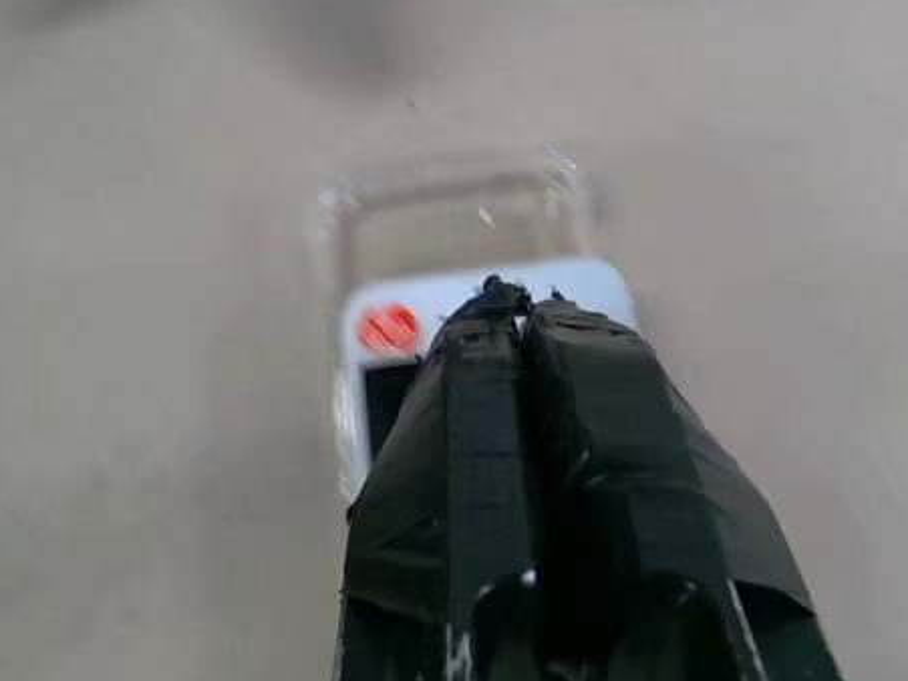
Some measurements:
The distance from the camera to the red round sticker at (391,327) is 15.5 centimeters.
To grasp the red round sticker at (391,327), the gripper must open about 1.2 centimeters.
